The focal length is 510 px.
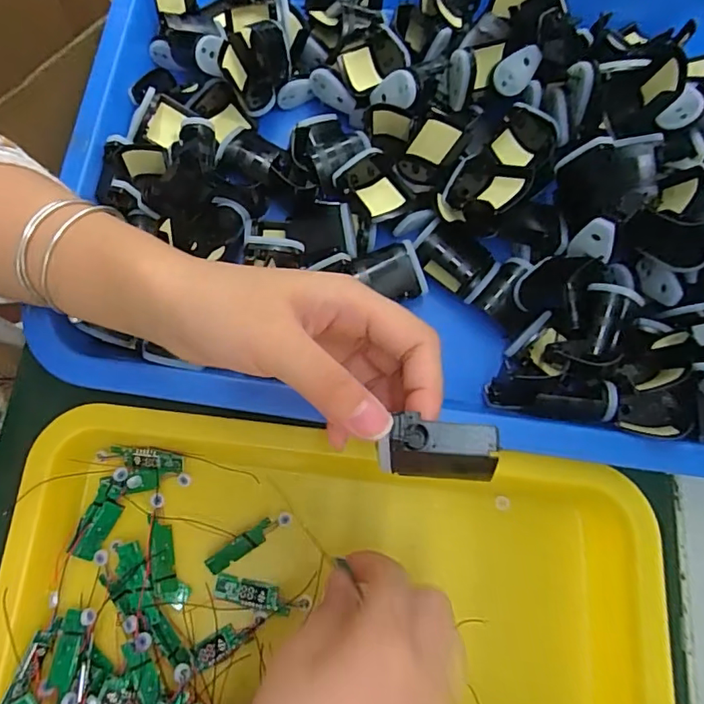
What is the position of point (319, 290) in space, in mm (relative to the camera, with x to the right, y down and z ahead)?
(-15, -25, 198)

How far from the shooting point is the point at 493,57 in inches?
13.16

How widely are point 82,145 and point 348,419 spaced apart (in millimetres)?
249

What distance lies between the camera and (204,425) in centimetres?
27.2

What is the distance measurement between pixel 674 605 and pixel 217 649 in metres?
0.251

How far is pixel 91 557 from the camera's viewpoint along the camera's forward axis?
268mm

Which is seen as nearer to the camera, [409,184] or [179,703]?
[179,703]

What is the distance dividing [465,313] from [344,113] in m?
0.159

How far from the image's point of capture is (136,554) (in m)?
0.267

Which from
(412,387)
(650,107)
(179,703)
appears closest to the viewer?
(412,387)

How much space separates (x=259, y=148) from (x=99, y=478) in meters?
0.229

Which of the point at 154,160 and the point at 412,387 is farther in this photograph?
the point at 154,160

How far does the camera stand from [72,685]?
0.248 m

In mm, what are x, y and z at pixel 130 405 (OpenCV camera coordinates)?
(-124, 29, 267)

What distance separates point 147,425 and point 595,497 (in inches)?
9.48

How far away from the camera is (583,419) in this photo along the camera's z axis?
302mm

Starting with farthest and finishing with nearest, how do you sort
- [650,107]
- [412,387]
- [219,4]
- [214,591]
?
1. [219,4]
2. [650,107]
3. [214,591]
4. [412,387]

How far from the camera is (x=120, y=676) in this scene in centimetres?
25.7

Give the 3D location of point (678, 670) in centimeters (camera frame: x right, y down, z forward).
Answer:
(16.9, 16.8, 30.7)

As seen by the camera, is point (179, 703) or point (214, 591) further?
point (214, 591)

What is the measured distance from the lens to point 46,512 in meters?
0.253

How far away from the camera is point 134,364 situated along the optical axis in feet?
0.876

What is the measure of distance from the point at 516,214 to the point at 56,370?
0.292 meters
